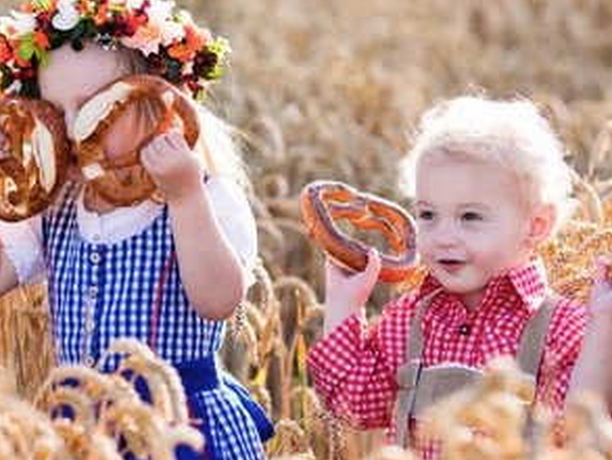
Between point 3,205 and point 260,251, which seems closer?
point 3,205

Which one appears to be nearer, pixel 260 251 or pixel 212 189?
pixel 212 189

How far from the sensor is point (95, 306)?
10.6ft

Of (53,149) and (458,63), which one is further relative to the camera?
(458,63)

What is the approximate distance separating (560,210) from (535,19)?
6350 mm

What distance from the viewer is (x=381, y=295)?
5.29 m

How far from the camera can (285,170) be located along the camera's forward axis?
18.5 ft

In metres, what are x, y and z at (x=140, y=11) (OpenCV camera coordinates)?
(-0.31, -0.42, 3.21)

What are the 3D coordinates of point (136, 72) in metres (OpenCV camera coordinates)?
(-0.33, -0.31, 3.26)

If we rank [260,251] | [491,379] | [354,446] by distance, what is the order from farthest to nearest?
[260,251], [354,446], [491,379]

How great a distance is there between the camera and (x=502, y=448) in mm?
2048

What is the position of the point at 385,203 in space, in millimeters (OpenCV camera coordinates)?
(170, -56, 3635)

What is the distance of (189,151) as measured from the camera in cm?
302

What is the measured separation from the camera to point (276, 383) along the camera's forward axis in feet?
16.2

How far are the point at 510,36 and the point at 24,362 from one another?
579 cm

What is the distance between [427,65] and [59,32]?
4.83m

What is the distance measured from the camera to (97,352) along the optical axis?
3227 mm

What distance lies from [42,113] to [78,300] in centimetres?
37

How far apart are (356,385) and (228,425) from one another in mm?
338

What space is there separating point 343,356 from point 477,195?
17.1 inches

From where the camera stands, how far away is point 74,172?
3240 mm

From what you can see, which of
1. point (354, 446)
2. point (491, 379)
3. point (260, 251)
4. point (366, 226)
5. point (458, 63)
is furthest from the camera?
point (458, 63)

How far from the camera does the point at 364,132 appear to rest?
5918mm
